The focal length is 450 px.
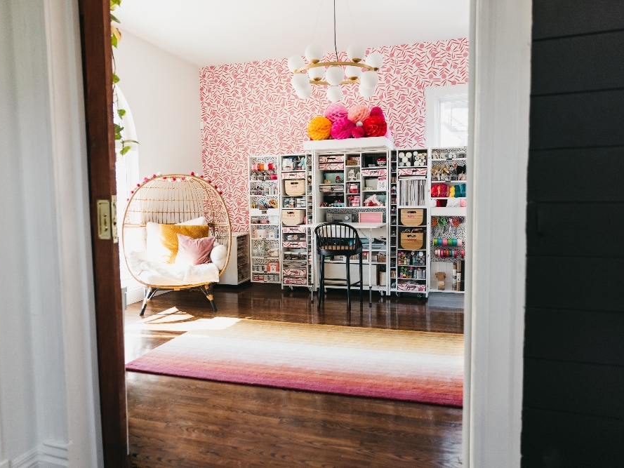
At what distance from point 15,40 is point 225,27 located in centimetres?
390

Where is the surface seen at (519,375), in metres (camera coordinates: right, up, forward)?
(0.53, -0.36, 1.17)

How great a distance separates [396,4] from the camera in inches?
174

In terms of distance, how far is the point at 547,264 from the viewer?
44.6 inches

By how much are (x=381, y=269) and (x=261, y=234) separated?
1.65 meters

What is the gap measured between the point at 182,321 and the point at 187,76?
3.65 meters

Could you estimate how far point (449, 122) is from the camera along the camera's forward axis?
5.62 meters

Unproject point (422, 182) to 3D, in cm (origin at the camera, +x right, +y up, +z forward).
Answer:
(124, 59, 517)

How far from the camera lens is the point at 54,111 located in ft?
4.59

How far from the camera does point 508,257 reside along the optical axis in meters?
1.15

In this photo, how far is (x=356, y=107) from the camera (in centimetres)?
524

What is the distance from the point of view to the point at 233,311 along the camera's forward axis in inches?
182

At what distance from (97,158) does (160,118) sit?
4436 mm

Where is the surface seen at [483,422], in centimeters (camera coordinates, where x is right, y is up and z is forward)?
(44, -49, 119)

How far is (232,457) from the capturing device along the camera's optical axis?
1.91 m

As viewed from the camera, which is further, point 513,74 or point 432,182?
point 432,182

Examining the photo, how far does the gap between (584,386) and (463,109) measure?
4982mm

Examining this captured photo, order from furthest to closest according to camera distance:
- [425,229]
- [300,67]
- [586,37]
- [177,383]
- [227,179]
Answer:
[227,179], [425,229], [300,67], [177,383], [586,37]

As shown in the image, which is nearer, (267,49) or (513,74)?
(513,74)

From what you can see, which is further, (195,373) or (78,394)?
(195,373)

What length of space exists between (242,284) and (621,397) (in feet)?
16.9

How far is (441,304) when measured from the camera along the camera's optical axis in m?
4.88

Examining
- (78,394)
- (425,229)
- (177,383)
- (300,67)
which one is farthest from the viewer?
(425,229)
